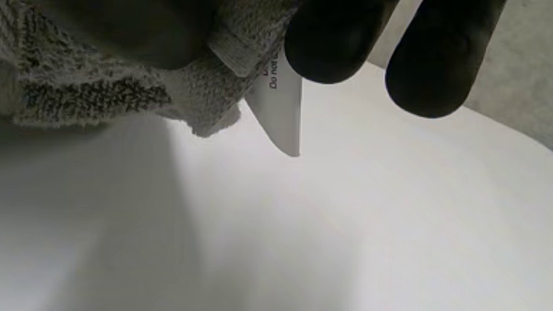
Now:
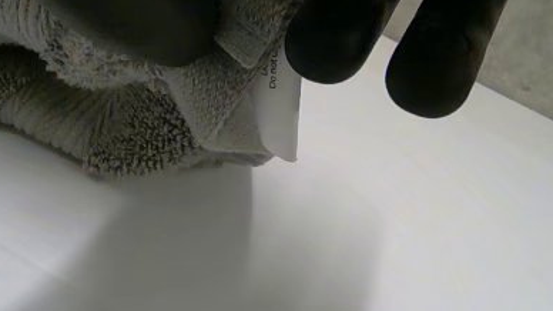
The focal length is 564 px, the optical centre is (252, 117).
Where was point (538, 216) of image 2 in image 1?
[436, 198]
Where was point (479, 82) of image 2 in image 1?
hidden
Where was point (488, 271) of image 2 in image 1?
[376, 254]
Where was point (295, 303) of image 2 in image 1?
[165, 297]
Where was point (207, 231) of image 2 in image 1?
[77, 232]
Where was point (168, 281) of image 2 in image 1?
[26, 284]
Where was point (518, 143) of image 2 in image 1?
[426, 130]
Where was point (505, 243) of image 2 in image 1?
[398, 226]
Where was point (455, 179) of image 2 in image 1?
[355, 167]
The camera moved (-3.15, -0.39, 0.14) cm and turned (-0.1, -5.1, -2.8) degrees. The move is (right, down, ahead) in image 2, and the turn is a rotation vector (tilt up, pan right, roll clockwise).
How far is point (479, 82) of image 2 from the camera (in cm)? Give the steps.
Match in image 1: hidden, so can't triangulate
Depth by eye ≈ 64.0 cm
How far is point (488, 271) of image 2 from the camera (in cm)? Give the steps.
Match in image 1: (376, 254)
Lens distortion: small
With the camera's turn undone = (376, 254) rotated by (0.1, 5.1, 2.8) degrees = (423, 263)
Parallax in x = 423 - 488 = -65 px
Pixels from centre = 423 - 252 = 171 px
Depth = (focal length * move right - pixels from centre * move ahead) / parallax = (564 * (-3.15) - 171 * 0.14) / (-65) = (-1776.6 - 23.94) / (-65) = -1800.54 / (-65) = 27.7 cm
